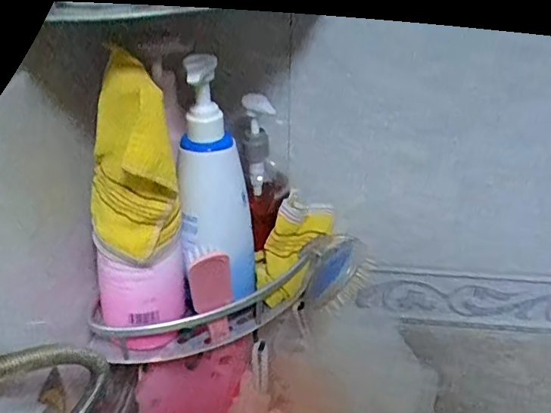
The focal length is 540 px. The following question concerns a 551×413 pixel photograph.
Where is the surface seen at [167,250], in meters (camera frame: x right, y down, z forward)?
(-0.088, 0.036, 0.440)

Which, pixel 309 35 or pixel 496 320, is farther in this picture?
pixel 496 320

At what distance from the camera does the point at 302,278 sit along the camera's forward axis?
1.689 ft

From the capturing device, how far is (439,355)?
2.170 feet

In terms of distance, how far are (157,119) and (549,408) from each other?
0.634 m

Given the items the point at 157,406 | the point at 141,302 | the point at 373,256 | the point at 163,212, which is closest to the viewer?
the point at 163,212

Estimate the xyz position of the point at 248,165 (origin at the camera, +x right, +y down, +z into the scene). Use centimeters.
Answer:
(-2.6, -3.9, 51.4)

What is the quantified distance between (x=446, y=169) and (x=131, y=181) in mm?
273

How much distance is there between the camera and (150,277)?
435 mm

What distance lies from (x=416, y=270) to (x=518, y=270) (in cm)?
10.3

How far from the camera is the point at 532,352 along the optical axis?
0.639m

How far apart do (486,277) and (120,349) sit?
382mm

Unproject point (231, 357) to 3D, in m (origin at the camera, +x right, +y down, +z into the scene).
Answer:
(-0.041, 0.140, 0.501)

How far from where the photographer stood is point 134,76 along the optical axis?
0.357 m

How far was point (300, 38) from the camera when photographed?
48.0 cm

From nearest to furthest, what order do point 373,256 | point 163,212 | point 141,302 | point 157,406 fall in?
1. point 163,212
2. point 141,302
3. point 157,406
4. point 373,256

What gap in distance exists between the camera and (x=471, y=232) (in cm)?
54.0

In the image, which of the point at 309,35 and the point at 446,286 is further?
the point at 446,286

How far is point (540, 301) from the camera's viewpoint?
0.590m

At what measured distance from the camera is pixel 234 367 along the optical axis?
50.1 centimetres

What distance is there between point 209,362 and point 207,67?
0.264m

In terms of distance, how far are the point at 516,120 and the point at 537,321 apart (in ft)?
0.930

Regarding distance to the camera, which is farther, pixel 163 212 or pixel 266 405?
pixel 266 405
